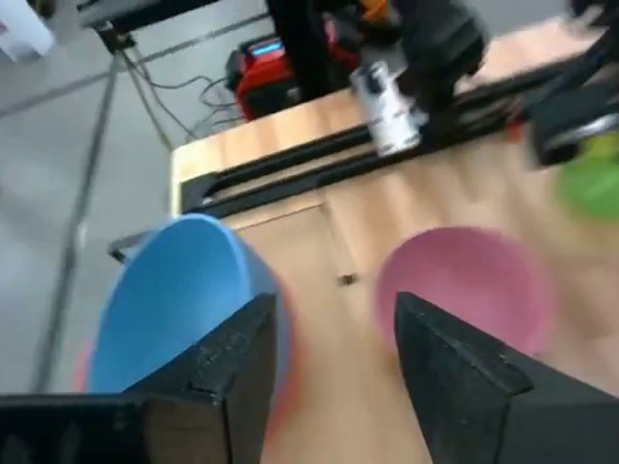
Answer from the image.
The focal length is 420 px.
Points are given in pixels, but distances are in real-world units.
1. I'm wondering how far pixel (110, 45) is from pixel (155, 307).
77.3 centimetres
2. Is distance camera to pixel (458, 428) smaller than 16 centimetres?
Yes
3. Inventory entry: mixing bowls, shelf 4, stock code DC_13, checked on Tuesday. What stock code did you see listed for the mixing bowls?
The stock code listed for the mixing bowls is DC_13.
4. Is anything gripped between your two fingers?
No, nothing appears to be gripped between my fingers.
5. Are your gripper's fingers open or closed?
My gripper's fingers are open, with a gap between them.
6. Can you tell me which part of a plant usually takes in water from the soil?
A plant usually takes in water from the soil through its roots.
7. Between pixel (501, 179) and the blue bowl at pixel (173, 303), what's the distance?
41.1 centimetres
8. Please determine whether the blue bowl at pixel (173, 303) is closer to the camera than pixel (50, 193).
Yes
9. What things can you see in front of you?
I can see a blue bowl or cup, a pink bowl, part of a green object, a wooden surface, dark rails, a silvery cylindrical object, a red and black device and some cables.
